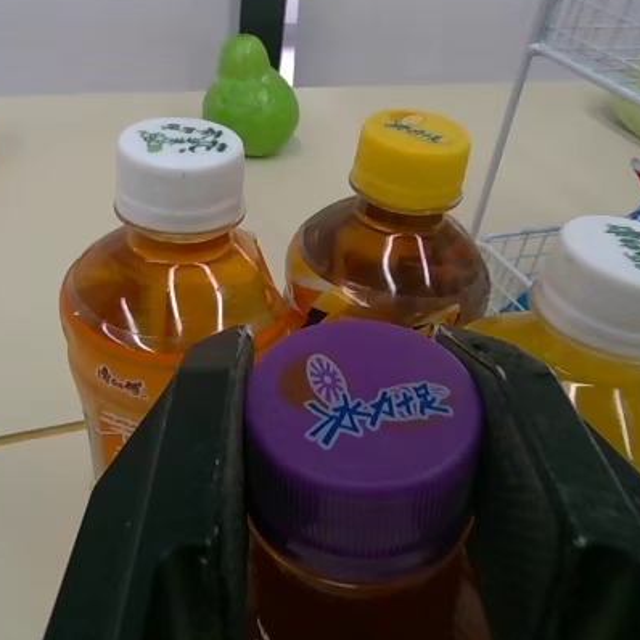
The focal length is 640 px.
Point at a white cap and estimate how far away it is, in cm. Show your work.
Position in the image: (179, 164)
Endpoints: (116, 175), (243, 175)
Span in the image = 243 − 116 = 127 px
Actual span ≈ 2.8 cm
Depth = focal length × actual span / span in the image = 640 × 2.8 / 127 = 14.1 cm
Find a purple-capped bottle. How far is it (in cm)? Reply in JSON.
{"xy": [361, 412], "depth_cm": 7.7}
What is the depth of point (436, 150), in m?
0.16
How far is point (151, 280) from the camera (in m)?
0.15
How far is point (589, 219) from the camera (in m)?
0.13
